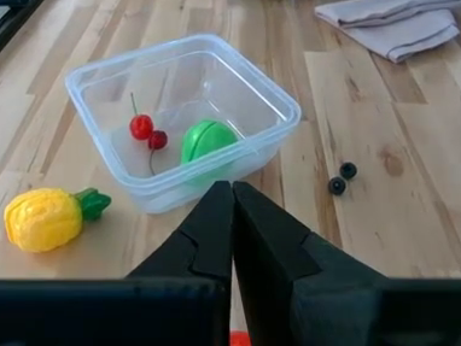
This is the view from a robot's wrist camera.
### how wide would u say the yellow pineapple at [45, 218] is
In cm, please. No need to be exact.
4 cm

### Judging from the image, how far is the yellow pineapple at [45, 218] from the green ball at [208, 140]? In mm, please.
143 mm

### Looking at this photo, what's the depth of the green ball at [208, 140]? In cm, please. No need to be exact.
34 cm

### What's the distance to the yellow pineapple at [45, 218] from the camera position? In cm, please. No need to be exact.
29 cm

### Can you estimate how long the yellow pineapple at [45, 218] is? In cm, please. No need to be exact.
7 cm

